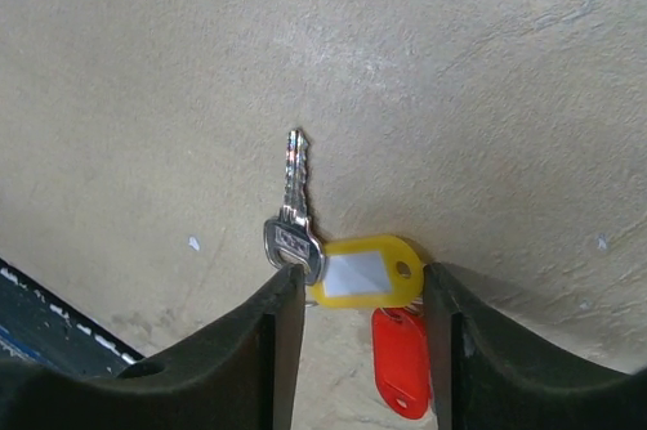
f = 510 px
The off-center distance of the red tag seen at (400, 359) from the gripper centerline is 12 mm to the right.
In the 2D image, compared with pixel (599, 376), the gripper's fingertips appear higher.
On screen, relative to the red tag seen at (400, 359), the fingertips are higher.
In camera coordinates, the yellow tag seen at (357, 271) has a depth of 153 mm.
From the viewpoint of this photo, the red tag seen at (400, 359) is 161 mm away.
